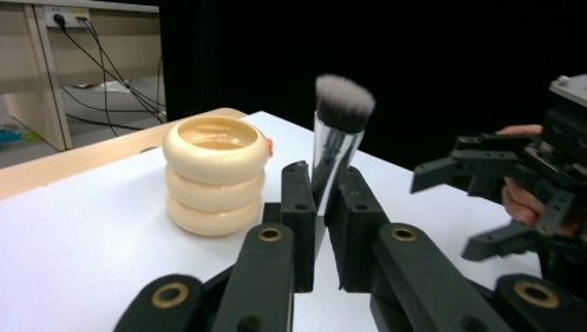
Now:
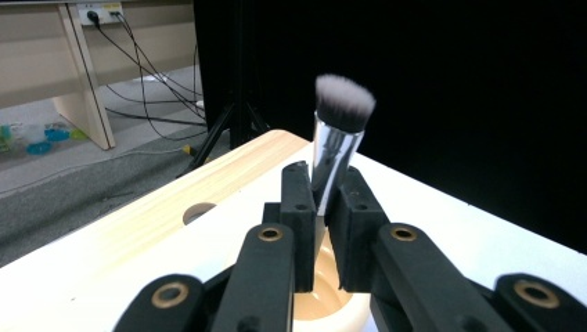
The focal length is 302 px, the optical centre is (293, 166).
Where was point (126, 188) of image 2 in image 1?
hidden
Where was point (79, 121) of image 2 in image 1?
[34, 123]
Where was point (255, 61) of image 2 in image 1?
[216, 71]
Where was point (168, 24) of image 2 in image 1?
[134, 34]
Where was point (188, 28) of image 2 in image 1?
[155, 40]
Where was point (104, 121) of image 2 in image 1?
[62, 121]
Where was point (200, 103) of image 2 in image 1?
[162, 113]
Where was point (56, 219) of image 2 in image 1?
hidden
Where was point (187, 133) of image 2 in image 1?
hidden
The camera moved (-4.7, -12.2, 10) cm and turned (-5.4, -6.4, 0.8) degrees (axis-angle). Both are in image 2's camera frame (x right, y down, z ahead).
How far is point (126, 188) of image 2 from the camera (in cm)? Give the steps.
Same point in image 1: hidden, so can't triangulate
Depth ≈ 129.2 cm
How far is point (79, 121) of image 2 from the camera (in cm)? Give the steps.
Same point in image 1: (34, 123)
Lens distortion: small
Without the rotation = (34, 123) rotated by (5.4, 6.4, -0.8) degrees = (83, 101)
Disparity in y = 101 − 121 = -20 px
Pixels from centre = 101 − 166 = -65 px
Depth = (focal length × move down − pixels from centre × move ahead) / disparity = (302 × (-12.2) − (-65) × 10) / (-20) = (-3684.4 − (-650)) / (-20) = -3034.4 / (-20) = 151.7 cm
